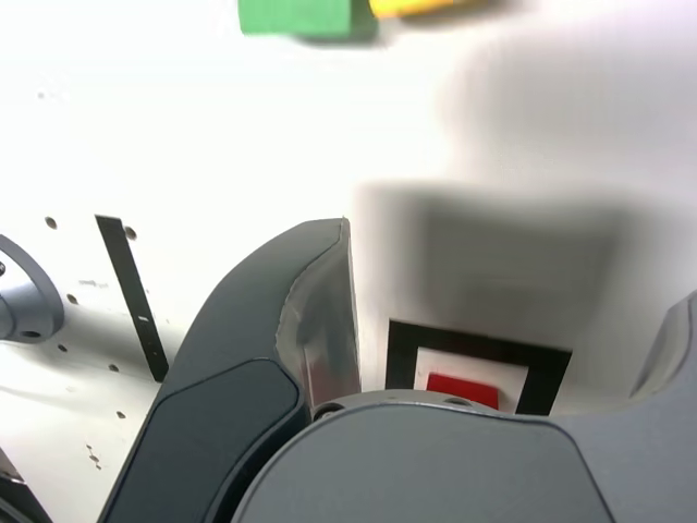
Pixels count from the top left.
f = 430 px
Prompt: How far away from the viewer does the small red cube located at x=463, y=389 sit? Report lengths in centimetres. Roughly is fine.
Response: 25 centimetres.

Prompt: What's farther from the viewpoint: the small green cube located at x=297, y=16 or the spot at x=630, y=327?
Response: The spot at x=630, y=327.

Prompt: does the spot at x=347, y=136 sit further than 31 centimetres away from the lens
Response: No.

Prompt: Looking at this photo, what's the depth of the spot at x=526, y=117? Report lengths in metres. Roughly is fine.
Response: 0.17 metres.

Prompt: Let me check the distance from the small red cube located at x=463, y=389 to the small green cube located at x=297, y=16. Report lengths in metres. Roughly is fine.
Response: 0.21 metres.

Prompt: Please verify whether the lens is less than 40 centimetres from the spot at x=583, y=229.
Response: Yes.

